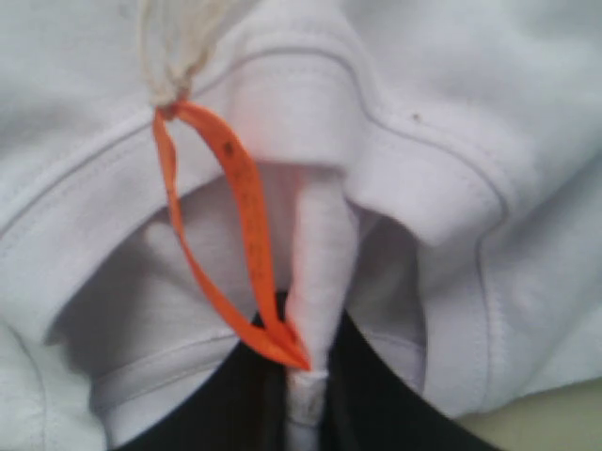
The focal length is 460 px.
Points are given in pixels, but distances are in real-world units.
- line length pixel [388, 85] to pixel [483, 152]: 2.7 centimetres.
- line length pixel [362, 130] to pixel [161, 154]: 4.7 centimetres.
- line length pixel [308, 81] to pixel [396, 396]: 6.3 centimetres.
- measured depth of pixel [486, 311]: 13.0 centimetres.
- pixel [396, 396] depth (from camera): 7.2 centimetres.
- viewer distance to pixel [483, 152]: 10.9 centimetres.
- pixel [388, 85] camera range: 10.9 centimetres.
